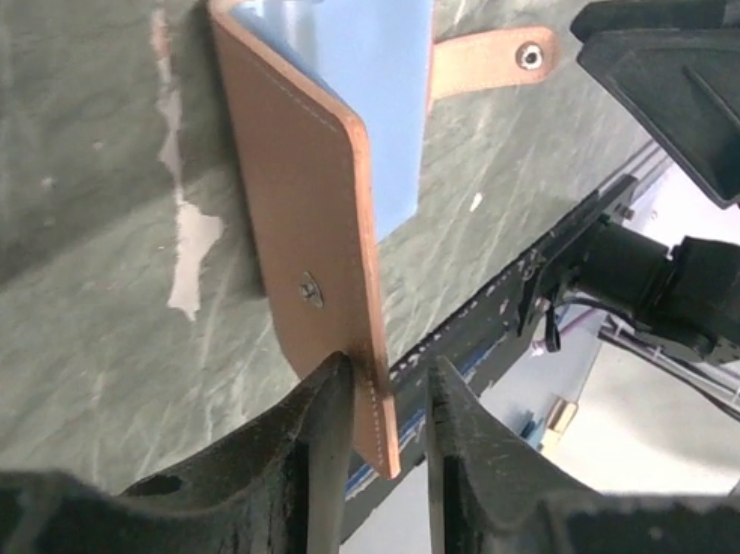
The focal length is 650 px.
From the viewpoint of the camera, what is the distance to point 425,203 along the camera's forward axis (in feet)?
0.931

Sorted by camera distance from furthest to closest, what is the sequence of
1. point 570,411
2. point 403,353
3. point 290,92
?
1. point 570,411
2. point 403,353
3. point 290,92

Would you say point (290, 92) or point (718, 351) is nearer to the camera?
point (290, 92)

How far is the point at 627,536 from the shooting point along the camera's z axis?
3.2 centimetres

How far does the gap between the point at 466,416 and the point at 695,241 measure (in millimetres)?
435

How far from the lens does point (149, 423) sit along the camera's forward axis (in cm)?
20.3

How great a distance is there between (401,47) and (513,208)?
0.195m

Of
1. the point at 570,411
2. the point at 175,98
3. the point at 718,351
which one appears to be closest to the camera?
the point at 175,98

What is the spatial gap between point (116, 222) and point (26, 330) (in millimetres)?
32

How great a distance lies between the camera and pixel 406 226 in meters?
0.276

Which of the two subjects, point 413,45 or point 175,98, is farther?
point 413,45

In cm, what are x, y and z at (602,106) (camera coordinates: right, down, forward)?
(15.4, -11.4, 42.2)

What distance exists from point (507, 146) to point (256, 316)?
0.554 ft

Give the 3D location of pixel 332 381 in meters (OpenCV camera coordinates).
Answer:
(-0.007, 0.020, 0.122)

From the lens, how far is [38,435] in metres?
0.170

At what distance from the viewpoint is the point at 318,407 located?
4.26 inches

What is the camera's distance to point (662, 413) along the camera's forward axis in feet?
3.408

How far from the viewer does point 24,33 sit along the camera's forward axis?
0.125m

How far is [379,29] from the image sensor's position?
0.186 m

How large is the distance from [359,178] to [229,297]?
0.100 meters

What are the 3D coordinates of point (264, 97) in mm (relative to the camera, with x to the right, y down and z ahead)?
(-22, -38, 141)

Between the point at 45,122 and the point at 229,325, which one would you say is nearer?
the point at 45,122

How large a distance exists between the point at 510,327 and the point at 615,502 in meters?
0.445
